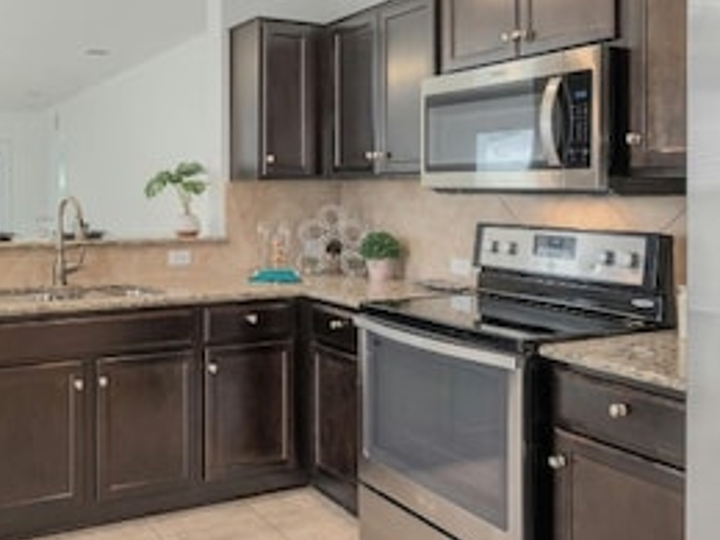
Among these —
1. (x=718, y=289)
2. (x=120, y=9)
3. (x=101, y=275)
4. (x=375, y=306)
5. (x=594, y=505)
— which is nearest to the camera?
(x=718, y=289)

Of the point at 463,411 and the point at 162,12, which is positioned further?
the point at 162,12

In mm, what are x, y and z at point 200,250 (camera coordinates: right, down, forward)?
(-819, -100, 4068)

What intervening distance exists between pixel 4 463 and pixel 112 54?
171 inches

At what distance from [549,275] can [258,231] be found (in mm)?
1586

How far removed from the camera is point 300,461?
3.73m

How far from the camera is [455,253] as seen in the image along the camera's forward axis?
3.81m

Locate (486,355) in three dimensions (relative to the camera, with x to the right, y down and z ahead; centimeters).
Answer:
(34, 24, 254)

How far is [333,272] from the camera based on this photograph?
4.27 m

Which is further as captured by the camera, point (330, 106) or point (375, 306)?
point (330, 106)

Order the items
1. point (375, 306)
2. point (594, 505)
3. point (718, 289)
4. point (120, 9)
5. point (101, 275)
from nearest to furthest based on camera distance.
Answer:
point (718, 289) < point (594, 505) < point (375, 306) < point (101, 275) < point (120, 9)

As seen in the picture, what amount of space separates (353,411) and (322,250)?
43.7 inches

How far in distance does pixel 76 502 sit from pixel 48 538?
0.54 feet

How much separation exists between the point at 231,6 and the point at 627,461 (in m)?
2.90

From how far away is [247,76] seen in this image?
392 centimetres

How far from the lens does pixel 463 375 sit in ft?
8.67

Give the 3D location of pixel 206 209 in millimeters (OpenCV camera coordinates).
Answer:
(-841, -330, 4315)

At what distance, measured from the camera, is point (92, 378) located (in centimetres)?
312

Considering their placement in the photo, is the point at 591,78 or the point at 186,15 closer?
the point at 591,78

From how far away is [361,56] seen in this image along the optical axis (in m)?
3.78

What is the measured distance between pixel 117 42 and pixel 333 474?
3.95 metres

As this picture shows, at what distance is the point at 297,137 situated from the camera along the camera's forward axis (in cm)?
396

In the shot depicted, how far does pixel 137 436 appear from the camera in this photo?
3262 millimetres
